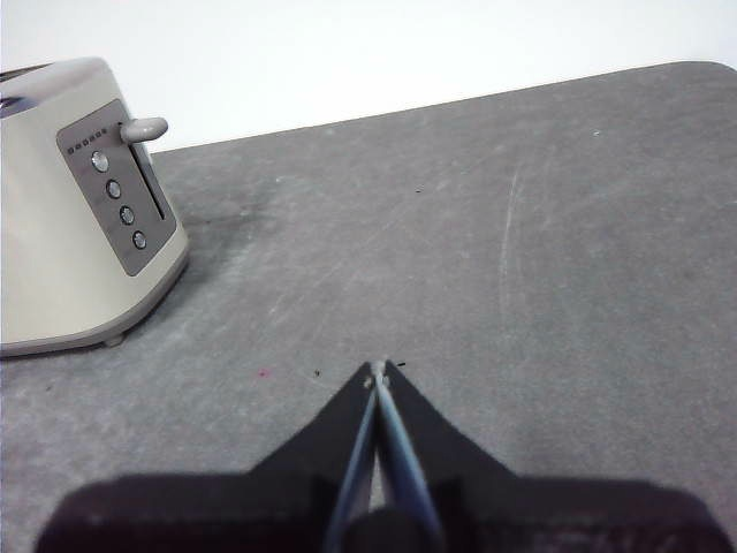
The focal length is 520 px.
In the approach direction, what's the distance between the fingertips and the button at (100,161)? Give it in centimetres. 25.7 cm
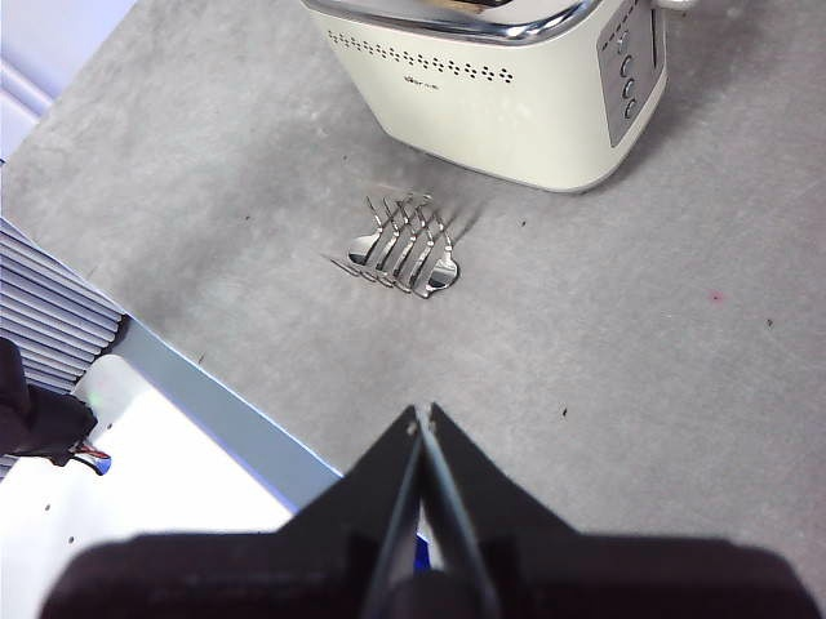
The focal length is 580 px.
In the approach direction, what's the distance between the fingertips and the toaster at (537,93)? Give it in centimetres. 29.5 cm
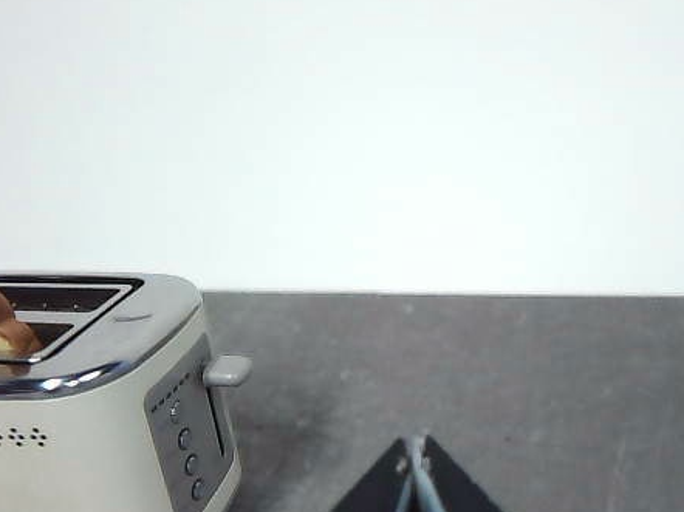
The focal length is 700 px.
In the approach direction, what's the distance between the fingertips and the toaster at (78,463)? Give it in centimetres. 23.7 cm
